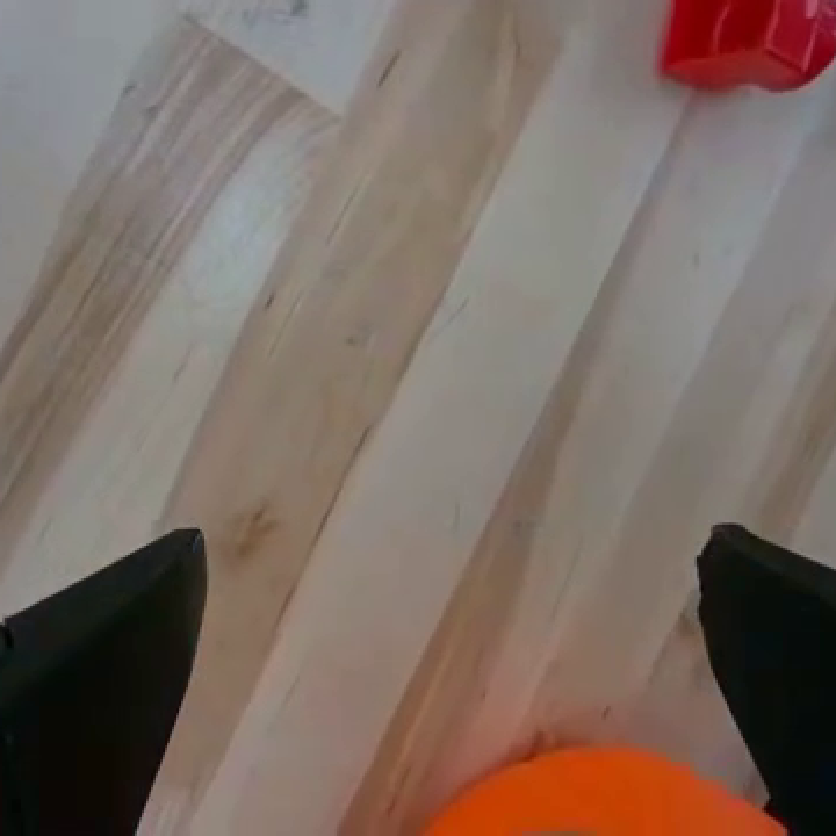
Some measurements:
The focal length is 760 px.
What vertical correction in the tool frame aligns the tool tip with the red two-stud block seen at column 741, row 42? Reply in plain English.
In the wrist camera image, the vertical offset of the red two-stud block seen at column 741, row 42 from the gripper's pointing line is 8.1 cm up.
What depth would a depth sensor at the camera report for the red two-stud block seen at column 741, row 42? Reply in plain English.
The estimated depth of the red two-stud block seen at column 741, row 42 from the camera is 18.2 cm.
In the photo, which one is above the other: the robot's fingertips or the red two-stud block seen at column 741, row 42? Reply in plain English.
In the photo, the red two-stud block seen at column 741, row 42 is above the robot's fingertips.
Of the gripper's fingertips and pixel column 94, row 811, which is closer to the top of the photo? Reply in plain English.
The gripper's fingertips are nearer the top of the photo than pixel column 94, row 811.
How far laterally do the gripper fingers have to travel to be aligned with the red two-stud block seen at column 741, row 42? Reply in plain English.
Lining my fingers up with the red two-stud block seen at column 741, row 42 takes a sideways move of 7.8 cm to the right.
